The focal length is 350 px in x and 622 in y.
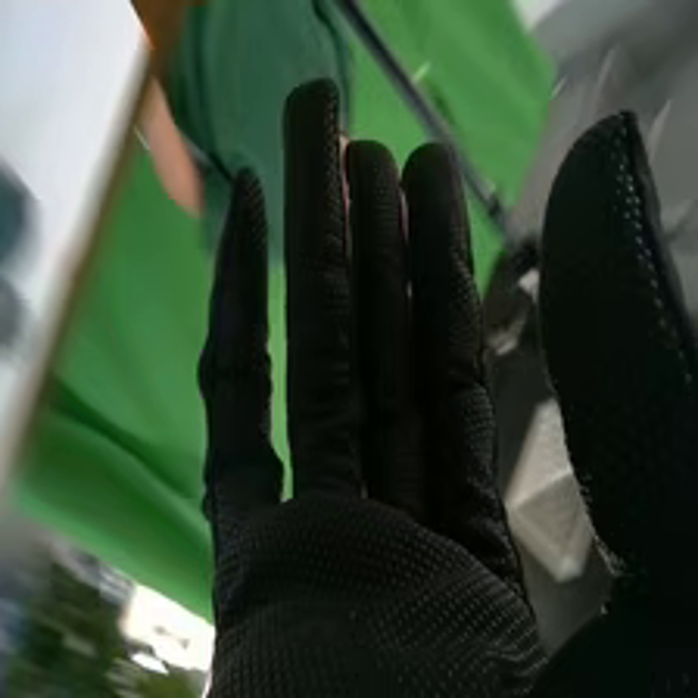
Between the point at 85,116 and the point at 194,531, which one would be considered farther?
the point at 194,531

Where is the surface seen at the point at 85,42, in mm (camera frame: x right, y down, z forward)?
(-212, -136, 278)

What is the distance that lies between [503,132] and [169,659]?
3.252m

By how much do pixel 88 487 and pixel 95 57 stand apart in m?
1.265

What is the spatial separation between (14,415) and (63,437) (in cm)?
110.4

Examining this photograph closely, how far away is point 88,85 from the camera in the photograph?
30.1cm

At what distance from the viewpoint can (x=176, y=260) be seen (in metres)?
1.229

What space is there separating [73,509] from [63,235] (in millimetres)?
1208

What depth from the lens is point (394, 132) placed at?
4.645ft

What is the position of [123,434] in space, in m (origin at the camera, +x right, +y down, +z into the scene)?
(-0.817, 0.177, 1.247)

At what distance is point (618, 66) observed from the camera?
2923 millimetres

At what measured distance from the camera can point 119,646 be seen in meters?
2.716

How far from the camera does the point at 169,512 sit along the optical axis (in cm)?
129.7

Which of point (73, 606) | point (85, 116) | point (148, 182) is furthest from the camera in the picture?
point (73, 606)

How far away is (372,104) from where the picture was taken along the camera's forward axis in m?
1.360

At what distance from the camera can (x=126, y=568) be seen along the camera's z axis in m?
1.277

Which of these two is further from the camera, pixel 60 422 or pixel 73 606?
pixel 73 606

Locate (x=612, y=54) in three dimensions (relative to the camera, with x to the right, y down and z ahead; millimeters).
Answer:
(2163, -1368, 2902)

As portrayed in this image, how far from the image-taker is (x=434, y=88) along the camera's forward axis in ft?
4.650

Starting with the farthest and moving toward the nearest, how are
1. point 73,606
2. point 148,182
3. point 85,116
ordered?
point 73,606 > point 148,182 > point 85,116

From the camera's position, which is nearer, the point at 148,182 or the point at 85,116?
the point at 85,116

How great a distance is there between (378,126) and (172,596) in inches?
50.52

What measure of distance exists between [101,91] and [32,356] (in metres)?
0.174
